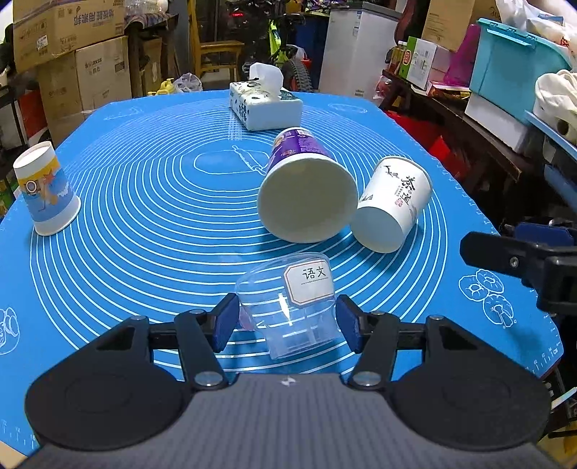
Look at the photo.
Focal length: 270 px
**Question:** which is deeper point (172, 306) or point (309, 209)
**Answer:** point (309, 209)

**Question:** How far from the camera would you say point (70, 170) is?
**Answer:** 11.4 in

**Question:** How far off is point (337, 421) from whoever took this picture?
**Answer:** 1.8 in

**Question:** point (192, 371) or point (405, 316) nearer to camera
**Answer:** point (192, 371)

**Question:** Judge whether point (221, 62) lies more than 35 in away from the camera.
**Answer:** yep

